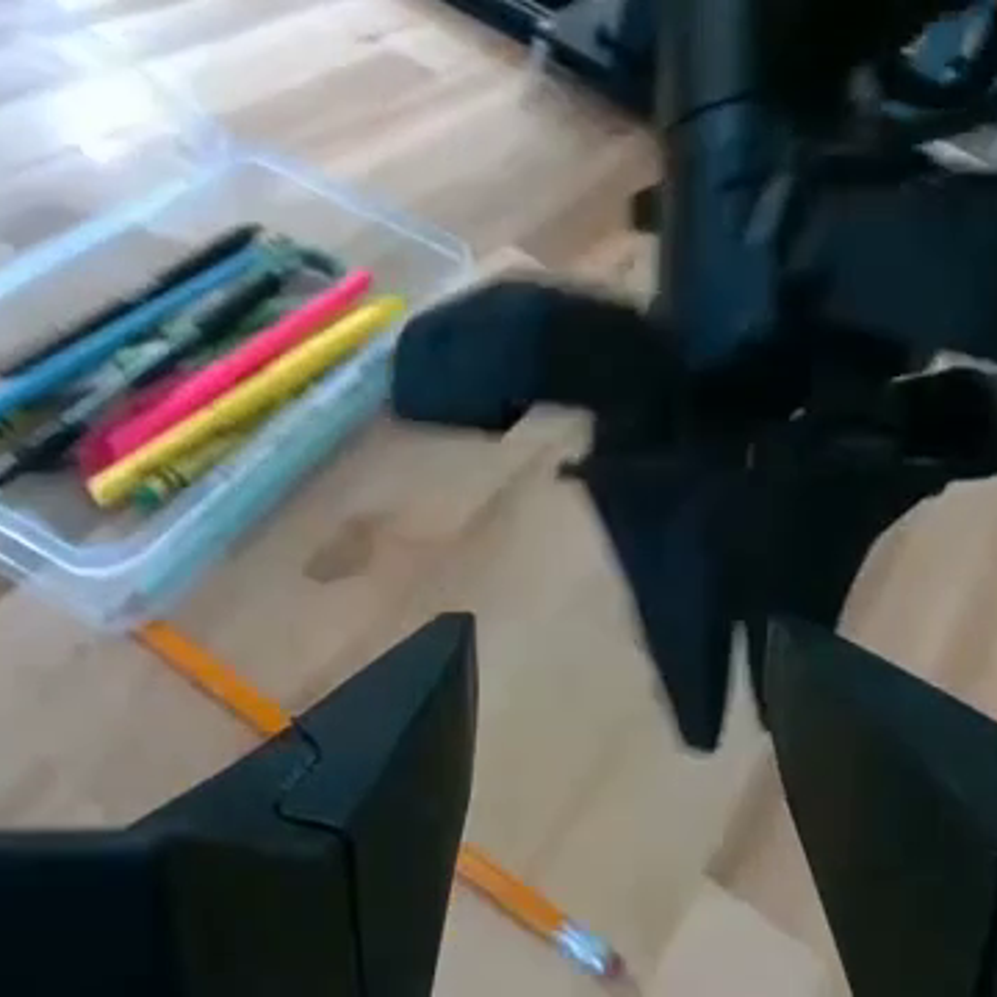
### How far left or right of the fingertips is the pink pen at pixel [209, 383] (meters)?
Maybe 0.134 metres left.

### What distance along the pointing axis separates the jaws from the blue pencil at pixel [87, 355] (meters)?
Approximately 0.223 metres.

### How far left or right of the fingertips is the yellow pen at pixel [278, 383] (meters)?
0.112 metres left, more or less.

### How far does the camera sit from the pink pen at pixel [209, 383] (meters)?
Roughly 0.321 metres from the viewpoint.

